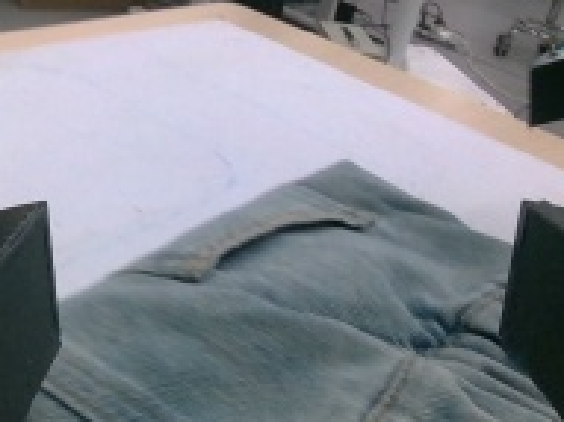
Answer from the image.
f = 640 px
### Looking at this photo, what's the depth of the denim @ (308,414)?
0.148 metres

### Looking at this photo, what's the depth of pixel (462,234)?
0.244 metres

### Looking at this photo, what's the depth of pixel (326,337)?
0.169 metres

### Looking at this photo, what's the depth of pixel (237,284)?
0.178 metres

